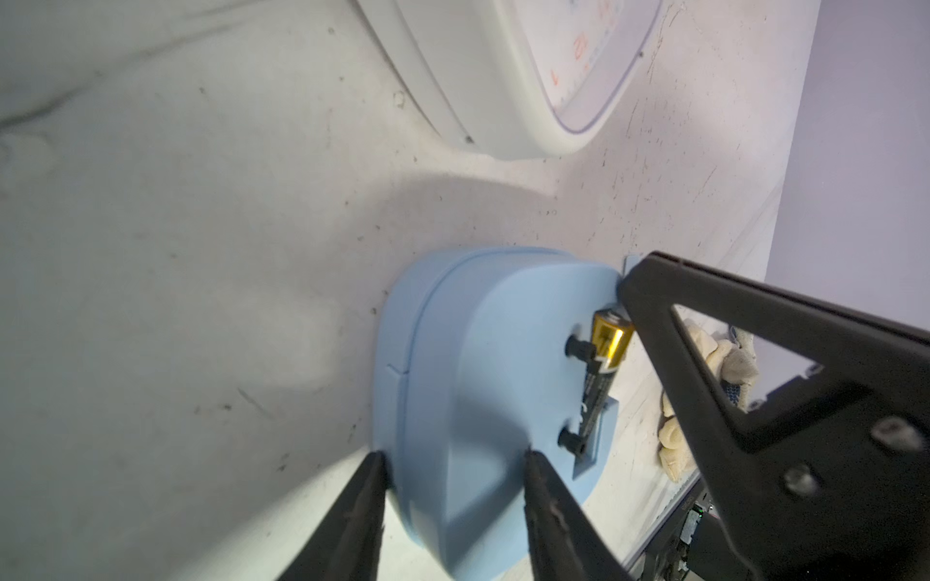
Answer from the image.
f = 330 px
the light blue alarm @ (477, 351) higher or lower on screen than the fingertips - higher
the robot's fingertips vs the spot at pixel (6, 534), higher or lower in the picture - higher
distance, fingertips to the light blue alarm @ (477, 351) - 42 mm
